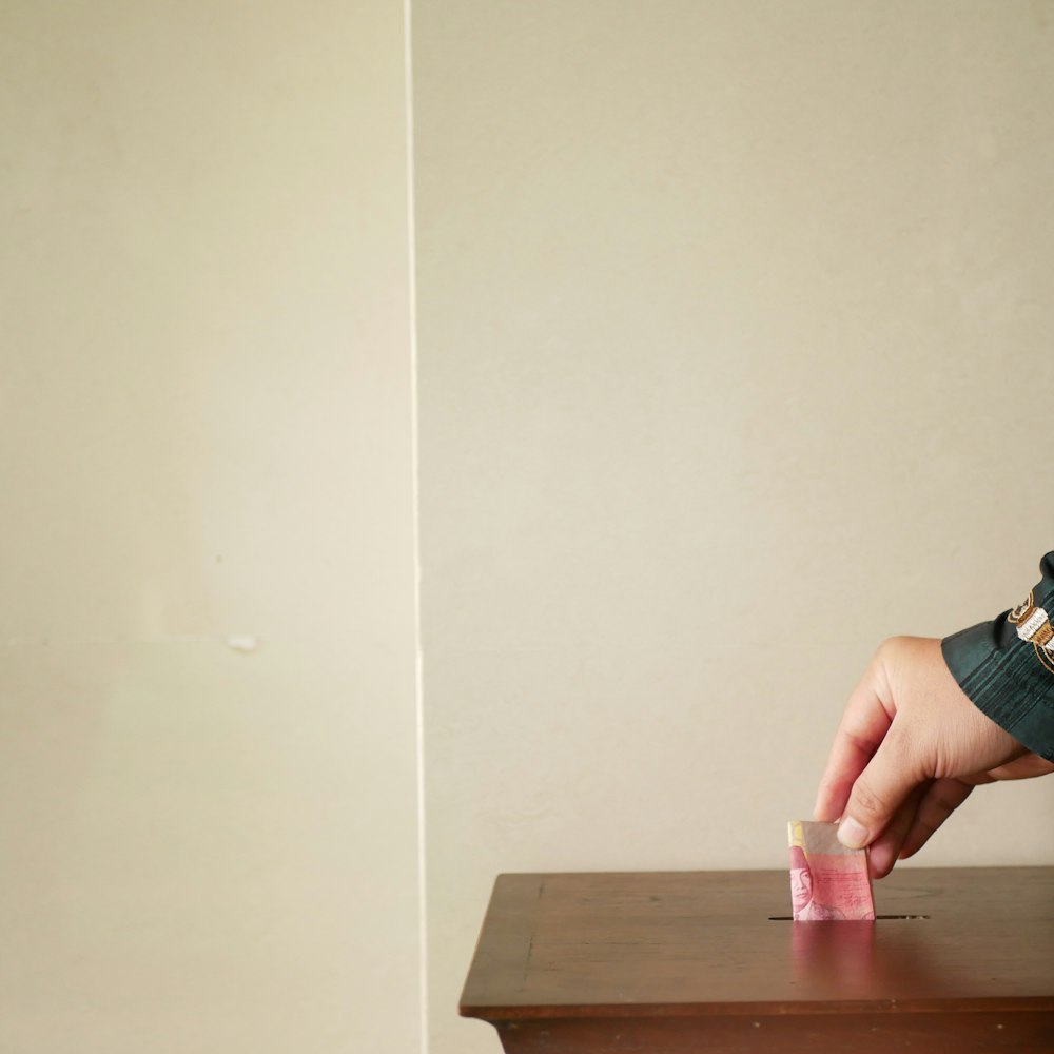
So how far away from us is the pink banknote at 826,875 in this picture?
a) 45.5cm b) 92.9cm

b

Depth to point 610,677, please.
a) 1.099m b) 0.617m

a

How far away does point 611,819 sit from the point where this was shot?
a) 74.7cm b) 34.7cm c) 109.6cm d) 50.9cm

c

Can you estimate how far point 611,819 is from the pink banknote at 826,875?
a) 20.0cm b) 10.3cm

a

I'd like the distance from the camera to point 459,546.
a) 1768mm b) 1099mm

b

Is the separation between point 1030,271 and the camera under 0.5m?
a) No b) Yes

a

